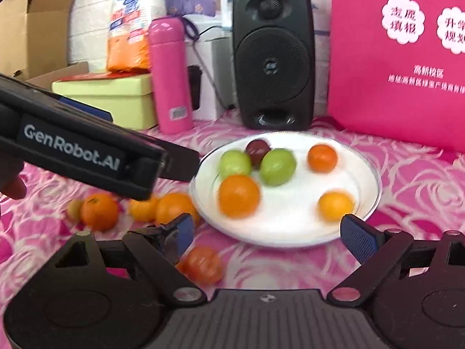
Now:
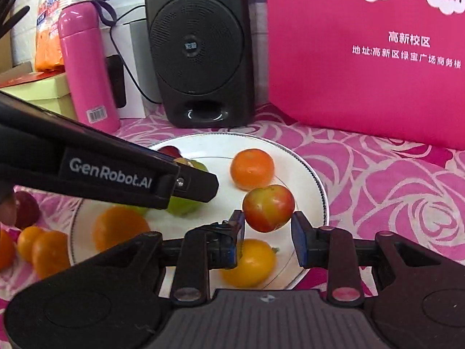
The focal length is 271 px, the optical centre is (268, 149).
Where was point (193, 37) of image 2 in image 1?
[273, 59]
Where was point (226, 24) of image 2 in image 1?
[300, 53]
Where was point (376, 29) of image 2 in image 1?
[406, 63]
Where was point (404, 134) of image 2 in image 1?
[423, 140]
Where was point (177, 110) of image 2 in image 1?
[251, 115]
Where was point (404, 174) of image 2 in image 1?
[424, 167]
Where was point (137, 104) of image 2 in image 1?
[212, 107]
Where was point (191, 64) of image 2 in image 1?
[269, 80]
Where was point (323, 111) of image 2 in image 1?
[366, 122]
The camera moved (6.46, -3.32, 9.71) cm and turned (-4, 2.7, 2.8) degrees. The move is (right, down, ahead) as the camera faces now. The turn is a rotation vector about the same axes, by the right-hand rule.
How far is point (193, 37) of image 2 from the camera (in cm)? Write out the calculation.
Same point in image 1: (273, 59)
Lens distortion: too large to triangulate
Depth ≈ 27.1 cm
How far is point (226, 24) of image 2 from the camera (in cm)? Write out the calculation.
Same point in image 1: (300, 53)
Lens distortion: too large to triangulate
Depth ≈ 26.2 cm
